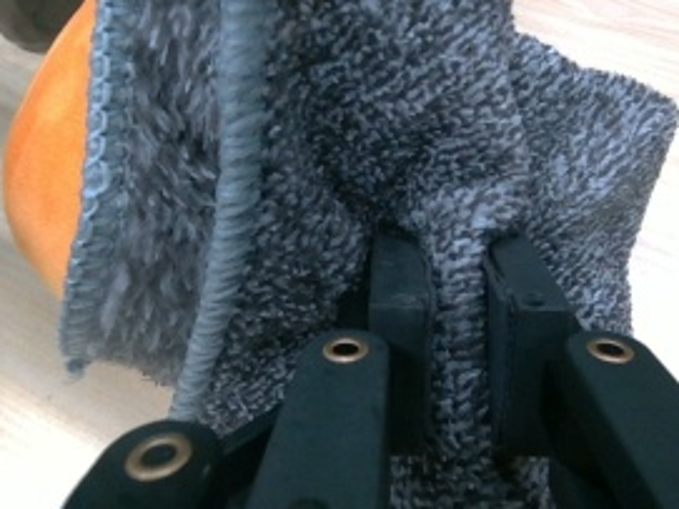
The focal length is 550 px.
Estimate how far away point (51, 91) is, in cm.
11.8
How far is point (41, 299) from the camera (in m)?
0.192
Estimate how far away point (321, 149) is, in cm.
9.1
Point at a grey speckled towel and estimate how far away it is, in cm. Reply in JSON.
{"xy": [329, 101], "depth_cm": 9.0}
